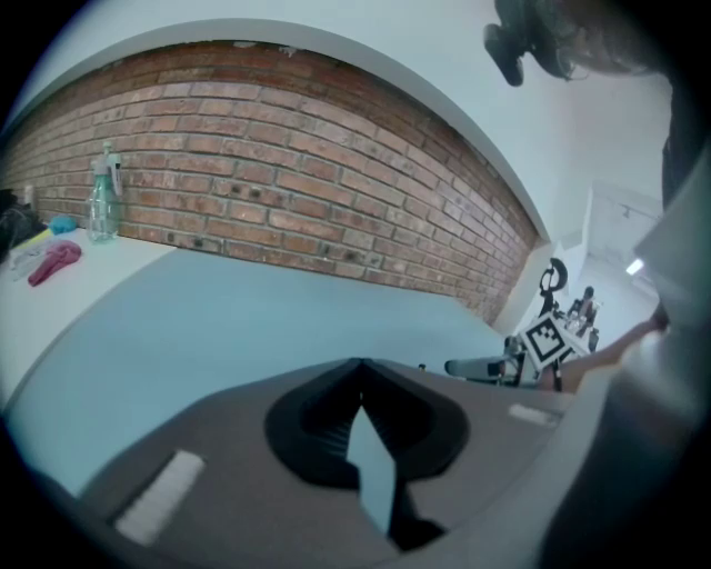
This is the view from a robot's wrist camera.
### Camera-to-red brick wall located at <278, 211> range in cm? Round it. Return JSON.
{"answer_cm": 44}

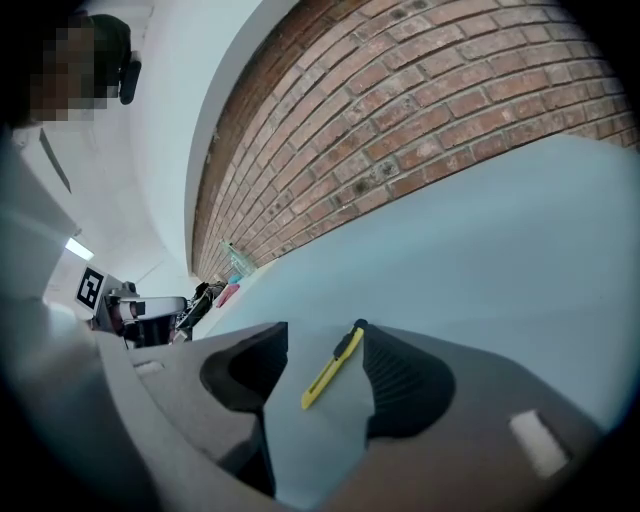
### Camera-to-point at <287, 208> range in cm? Round it. Return JSON.
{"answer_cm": 60}

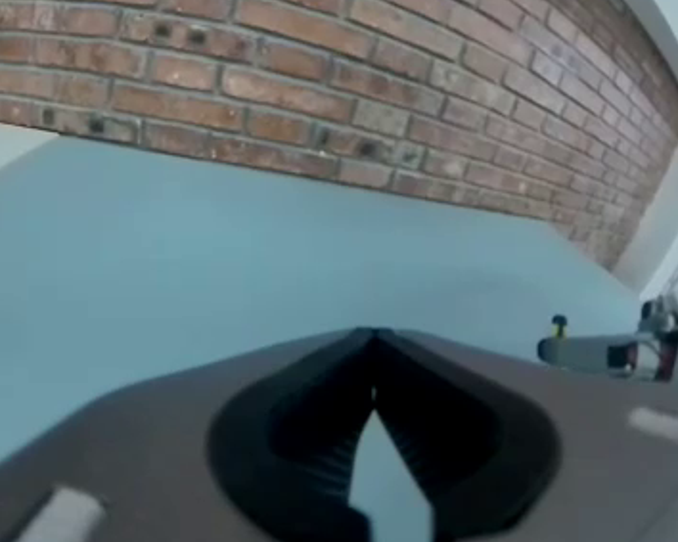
### Camera-to-point at <135, 121> range in cm? Round it. Return JSON.
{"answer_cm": 40}

